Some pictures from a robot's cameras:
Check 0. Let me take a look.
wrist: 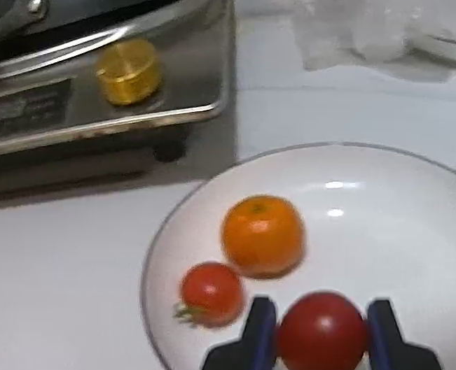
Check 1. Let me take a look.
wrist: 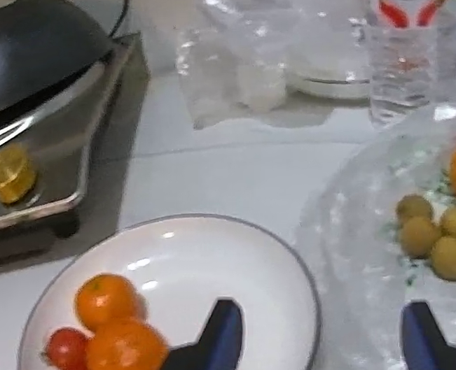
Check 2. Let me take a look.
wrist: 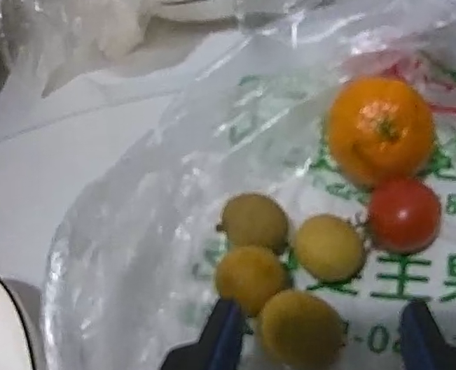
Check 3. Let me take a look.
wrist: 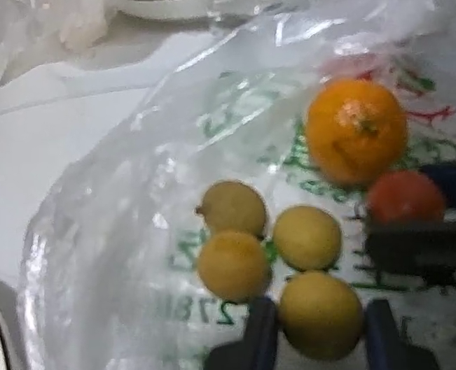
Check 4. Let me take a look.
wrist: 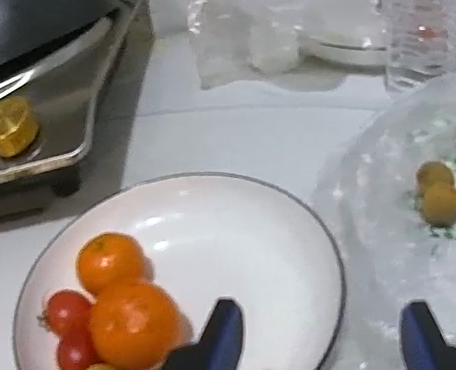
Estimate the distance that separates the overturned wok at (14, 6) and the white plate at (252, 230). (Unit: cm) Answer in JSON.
{"answer_cm": 33.6}
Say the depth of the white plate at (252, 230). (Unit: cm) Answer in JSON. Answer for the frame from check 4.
{"answer_cm": 25.2}
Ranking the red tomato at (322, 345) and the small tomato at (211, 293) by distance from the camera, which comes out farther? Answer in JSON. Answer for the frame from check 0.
{"answer": "small tomato"}
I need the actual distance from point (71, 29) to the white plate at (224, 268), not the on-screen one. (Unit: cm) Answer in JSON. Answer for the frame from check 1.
{"answer_cm": 35.7}
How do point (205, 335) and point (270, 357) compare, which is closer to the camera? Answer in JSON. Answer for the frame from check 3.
{"answer": "point (270, 357)"}
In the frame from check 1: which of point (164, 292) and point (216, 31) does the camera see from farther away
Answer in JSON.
{"answer": "point (216, 31)"}
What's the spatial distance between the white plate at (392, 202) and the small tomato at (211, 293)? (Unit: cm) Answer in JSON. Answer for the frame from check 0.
{"answer_cm": 11.6}
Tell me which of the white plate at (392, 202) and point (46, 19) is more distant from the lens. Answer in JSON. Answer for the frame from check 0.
{"answer": "point (46, 19)"}
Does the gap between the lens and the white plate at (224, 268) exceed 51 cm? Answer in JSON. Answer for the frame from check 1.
{"answer": false}
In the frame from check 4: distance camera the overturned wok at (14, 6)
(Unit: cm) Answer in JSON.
{"answer_cm": 37.0}
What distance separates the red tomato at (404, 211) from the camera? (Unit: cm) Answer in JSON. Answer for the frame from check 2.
{"answer_cm": 14.0}
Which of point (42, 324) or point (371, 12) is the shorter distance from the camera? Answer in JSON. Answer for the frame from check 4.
{"answer": "point (42, 324)"}
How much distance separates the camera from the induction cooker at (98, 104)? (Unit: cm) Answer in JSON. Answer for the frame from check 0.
{"answer_cm": 25.6}
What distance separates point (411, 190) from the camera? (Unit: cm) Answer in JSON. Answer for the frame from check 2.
{"answer_cm": 14.3}
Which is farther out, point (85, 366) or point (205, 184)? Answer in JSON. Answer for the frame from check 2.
{"answer": "point (205, 184)"}
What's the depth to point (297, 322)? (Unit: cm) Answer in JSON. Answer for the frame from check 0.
{"answer_cm": 10.7}
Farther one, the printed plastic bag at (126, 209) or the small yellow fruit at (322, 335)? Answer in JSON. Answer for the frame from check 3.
{"answer": "printed plastic bag"}
